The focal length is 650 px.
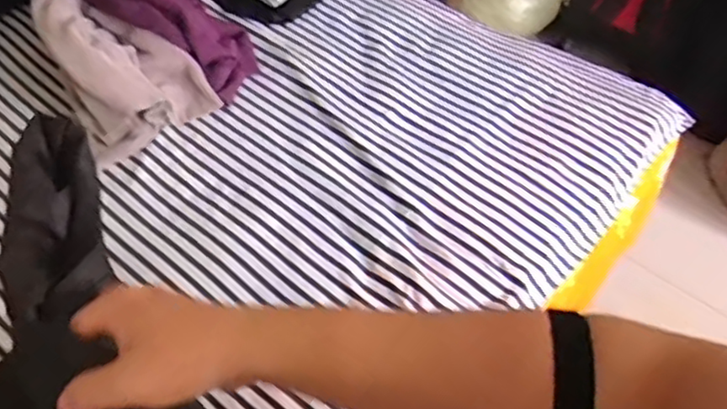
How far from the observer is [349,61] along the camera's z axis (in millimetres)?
1061

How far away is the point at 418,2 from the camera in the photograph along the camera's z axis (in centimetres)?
118.1

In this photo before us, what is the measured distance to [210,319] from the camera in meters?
0.37

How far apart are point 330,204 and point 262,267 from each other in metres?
0.13

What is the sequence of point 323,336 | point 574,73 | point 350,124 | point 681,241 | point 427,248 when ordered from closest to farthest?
point 323,336
point 427,248
point 350,124
point 574,73
point 681,241

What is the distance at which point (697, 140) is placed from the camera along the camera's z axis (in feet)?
5.48

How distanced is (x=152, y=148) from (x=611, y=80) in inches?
28.14

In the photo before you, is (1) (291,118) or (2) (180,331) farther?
(1) (291,118)

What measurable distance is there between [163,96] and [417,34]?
441mm

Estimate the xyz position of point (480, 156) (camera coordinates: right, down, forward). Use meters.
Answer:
(0.168, -0.072, 0.950)

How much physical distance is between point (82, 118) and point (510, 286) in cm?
61.7

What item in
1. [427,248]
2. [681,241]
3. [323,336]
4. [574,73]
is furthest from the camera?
[681,241]

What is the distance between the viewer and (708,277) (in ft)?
5.49

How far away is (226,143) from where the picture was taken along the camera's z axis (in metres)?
0.91

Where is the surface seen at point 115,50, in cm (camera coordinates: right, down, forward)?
(-35.0, -21.6, 88.8)

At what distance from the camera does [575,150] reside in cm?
96.0

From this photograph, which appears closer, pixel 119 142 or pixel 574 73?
pixel 119 142

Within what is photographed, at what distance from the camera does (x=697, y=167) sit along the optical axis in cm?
163.5

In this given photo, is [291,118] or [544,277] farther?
[291,118]

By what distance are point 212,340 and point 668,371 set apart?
0.25 m

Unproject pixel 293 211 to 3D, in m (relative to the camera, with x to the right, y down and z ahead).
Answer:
(-0.093, 0.008, 0.844)

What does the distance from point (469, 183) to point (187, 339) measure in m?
0.59

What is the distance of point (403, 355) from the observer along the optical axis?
0.37m
